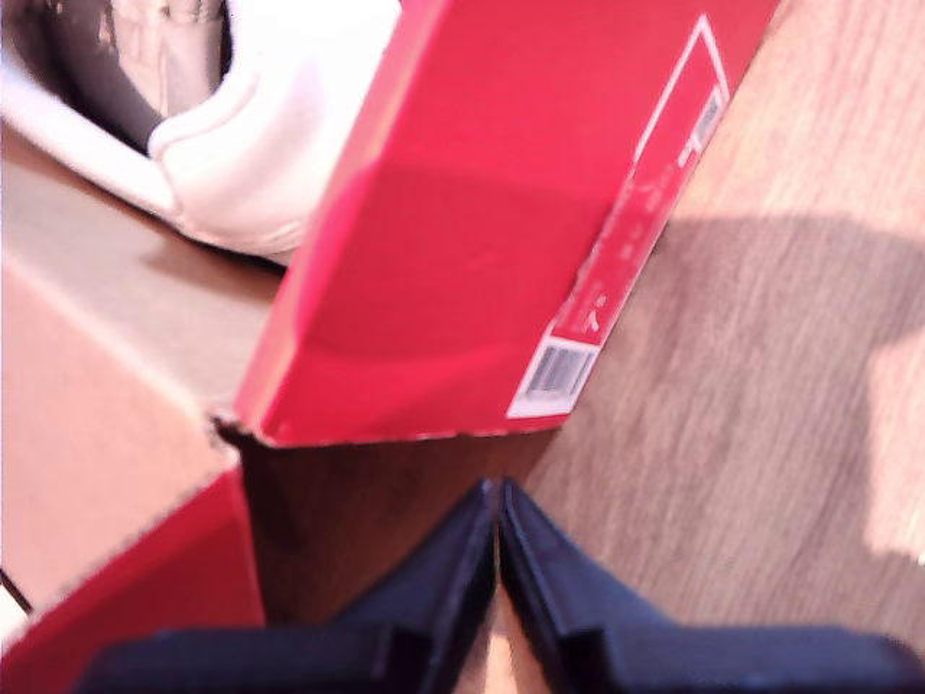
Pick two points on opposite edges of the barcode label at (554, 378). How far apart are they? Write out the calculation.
Physical size ≈ 1.9 cm
Edge pixels: (538, 415), (571, 340)
Size in pixels = √((571 - 538)² + (415 - 340)²) = 82 px
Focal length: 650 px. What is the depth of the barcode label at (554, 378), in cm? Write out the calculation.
Distance from the camera = focal length · physical size / size in pixels = 650 · 1.9 / 82 = 15.1 cm
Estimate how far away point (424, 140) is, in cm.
7.4
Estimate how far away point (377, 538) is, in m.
0.205
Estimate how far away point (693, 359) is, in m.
0.163
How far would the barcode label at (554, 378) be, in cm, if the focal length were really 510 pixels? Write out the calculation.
Distance from the camera = focal length · physical size / size in pixels = 510 · 1.9 / 82 = 11.8 cm
